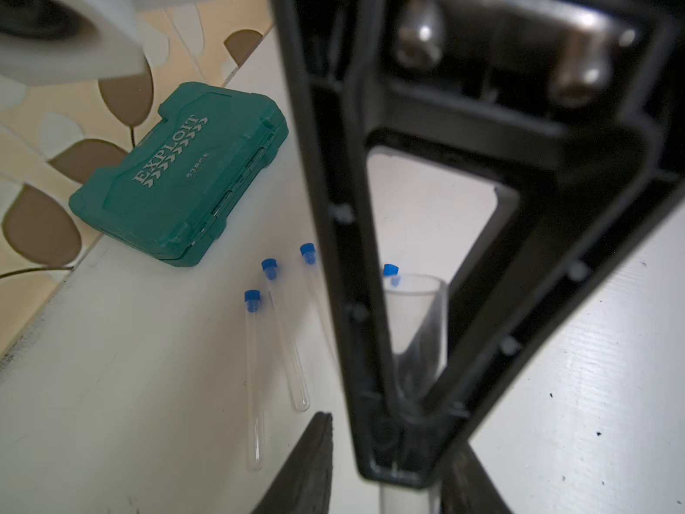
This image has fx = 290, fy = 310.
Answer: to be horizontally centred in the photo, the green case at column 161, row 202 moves right.
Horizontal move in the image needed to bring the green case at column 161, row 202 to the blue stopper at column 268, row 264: right.
